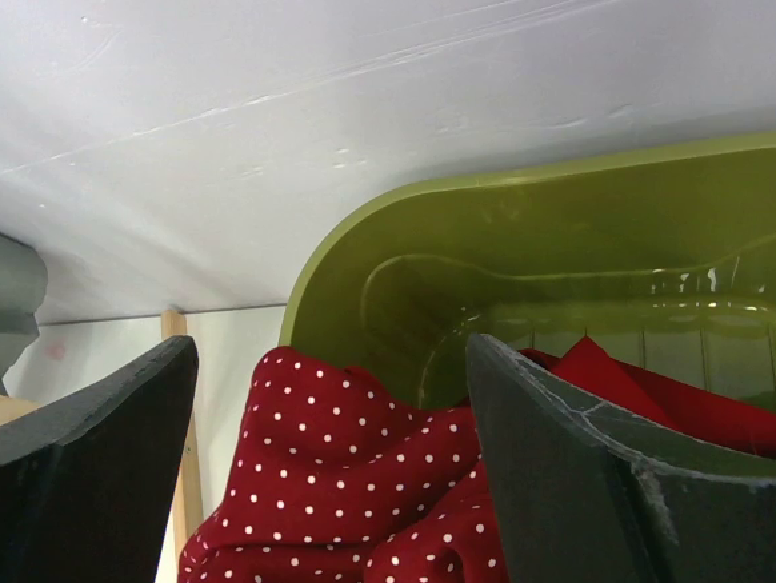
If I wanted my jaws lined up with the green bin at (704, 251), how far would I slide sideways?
right 19.1cm
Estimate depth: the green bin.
29.3cm
